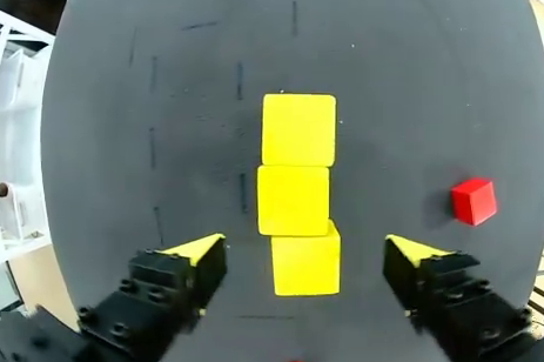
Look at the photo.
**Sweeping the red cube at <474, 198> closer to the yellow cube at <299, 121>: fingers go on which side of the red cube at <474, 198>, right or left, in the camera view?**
right

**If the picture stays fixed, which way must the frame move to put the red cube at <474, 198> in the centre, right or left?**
right

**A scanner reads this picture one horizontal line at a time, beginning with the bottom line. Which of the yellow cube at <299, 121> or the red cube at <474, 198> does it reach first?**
the red cube

